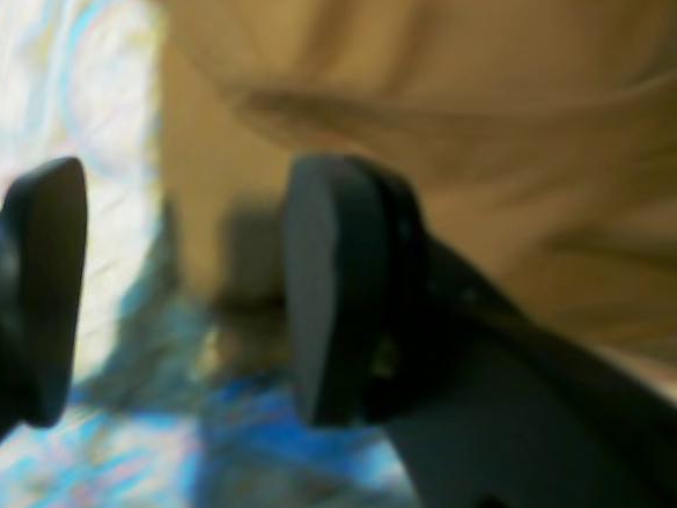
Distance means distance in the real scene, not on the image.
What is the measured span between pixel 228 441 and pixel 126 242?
3.58 inches

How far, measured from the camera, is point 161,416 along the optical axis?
0.250 metres

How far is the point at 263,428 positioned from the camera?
0.255m

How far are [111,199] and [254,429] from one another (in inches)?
4.30

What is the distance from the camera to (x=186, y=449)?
25.3 cm

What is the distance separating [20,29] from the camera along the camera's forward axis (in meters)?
0.227

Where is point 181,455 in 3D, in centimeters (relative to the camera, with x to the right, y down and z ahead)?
(-6.5, 8.3, 25.3)

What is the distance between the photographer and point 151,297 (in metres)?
0.243

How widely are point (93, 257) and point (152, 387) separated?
58mm

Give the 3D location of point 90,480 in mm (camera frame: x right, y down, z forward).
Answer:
(-104, 96, 251)

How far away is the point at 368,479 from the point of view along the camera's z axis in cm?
26.1

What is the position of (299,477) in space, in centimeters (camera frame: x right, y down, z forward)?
(-1.7, 9.1, 25.9)

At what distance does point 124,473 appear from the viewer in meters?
0.252

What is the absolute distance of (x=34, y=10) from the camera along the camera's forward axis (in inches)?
8.92

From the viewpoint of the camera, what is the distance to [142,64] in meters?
0.232
